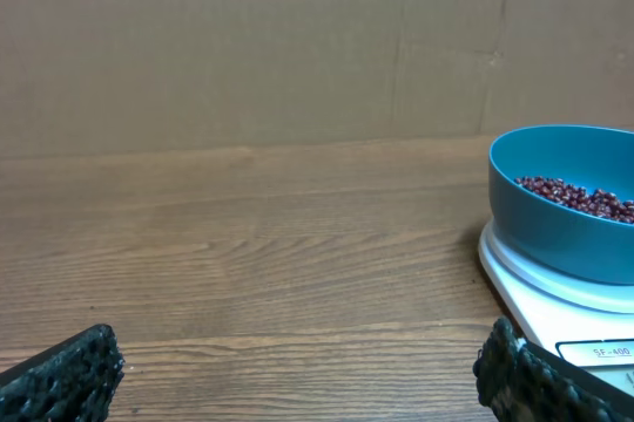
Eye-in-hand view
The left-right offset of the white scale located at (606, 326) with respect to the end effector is 8.2 inches right.
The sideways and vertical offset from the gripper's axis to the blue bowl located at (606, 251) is 7.6 inches right and 2.2 inches down.
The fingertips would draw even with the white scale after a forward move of 5.1 inches.
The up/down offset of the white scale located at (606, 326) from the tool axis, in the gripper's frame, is 4.5 inches down.
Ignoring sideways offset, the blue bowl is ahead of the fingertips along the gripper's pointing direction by 5.3 inches.
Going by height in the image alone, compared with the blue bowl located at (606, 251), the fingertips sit lower.
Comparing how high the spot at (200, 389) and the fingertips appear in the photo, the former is lower.
